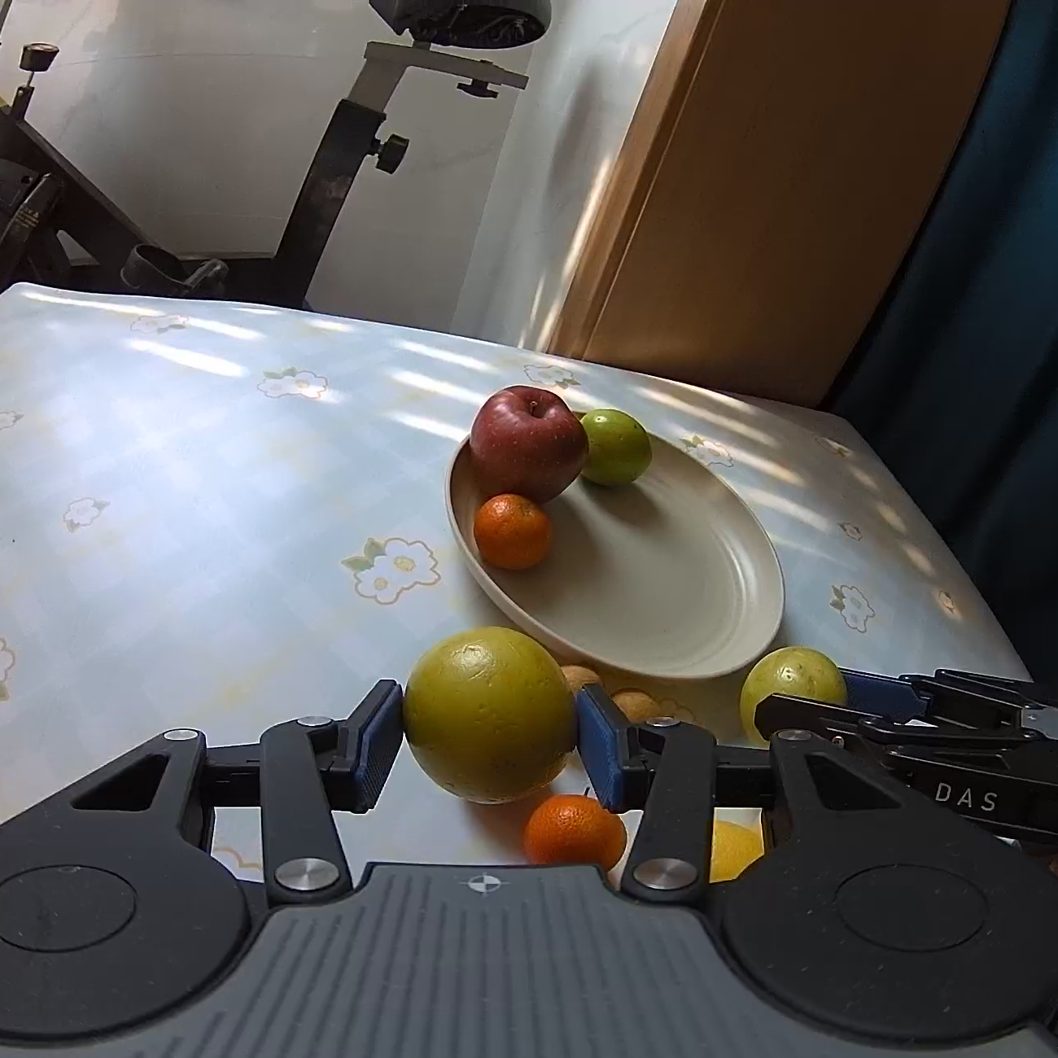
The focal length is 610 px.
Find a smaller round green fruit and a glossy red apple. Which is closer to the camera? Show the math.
Smaller round green fruit: pixel (617, 439), depth ≈ 34.3 cm
Glossy red apple: pixel (526, 439), depth ≈ 29.2 cm
Depths: 29.2 < 34.3
Answer: glossy red apple
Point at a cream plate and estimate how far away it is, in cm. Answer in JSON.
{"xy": [662, 574], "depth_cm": 32.8}
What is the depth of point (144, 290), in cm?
52.1
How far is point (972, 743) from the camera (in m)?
0.143
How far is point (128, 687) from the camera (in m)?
0.206
